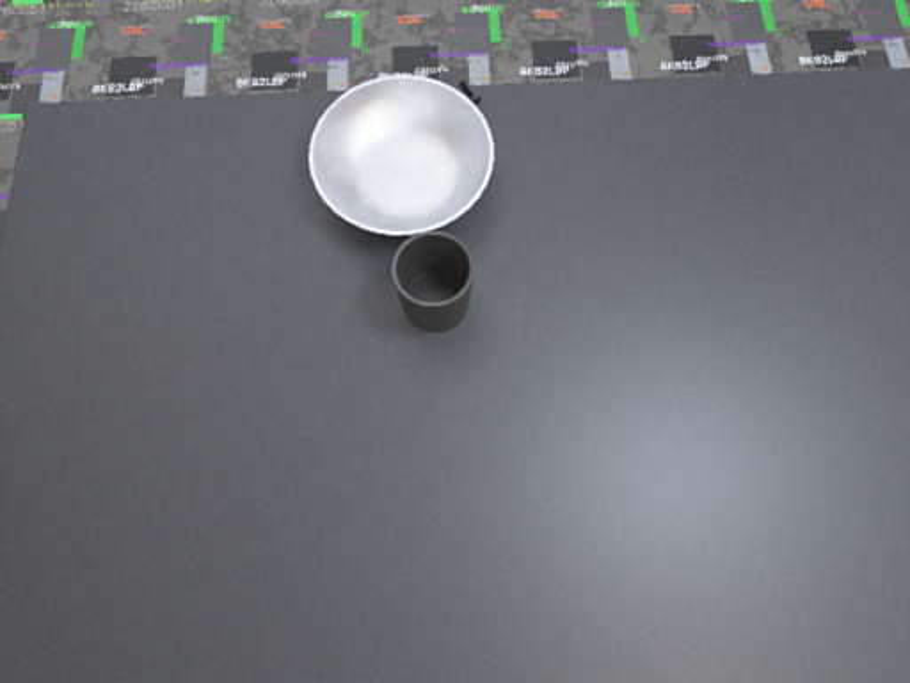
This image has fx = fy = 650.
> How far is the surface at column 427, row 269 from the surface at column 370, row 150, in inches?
~5.5 in
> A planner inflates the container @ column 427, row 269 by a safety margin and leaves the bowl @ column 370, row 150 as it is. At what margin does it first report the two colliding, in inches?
~0.7 in
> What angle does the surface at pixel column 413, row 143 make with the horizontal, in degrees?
~2°
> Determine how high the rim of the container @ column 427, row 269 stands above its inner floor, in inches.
~2.6 in
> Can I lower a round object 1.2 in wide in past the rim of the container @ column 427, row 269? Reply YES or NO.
YES
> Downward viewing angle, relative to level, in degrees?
~72°
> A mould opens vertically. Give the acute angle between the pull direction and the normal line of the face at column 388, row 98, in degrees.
~51°
